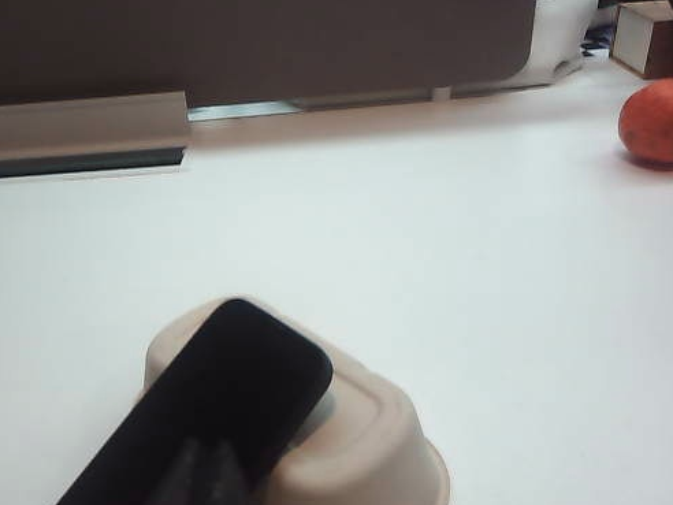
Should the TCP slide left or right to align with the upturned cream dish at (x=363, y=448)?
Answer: right
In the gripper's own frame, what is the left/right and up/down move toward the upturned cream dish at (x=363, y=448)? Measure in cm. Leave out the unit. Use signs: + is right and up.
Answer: [4.9, -14.9]
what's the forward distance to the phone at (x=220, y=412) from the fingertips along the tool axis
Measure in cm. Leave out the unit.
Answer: 14.0
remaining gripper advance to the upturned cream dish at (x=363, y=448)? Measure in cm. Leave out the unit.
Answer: 12.5
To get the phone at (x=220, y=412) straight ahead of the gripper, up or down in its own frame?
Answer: down
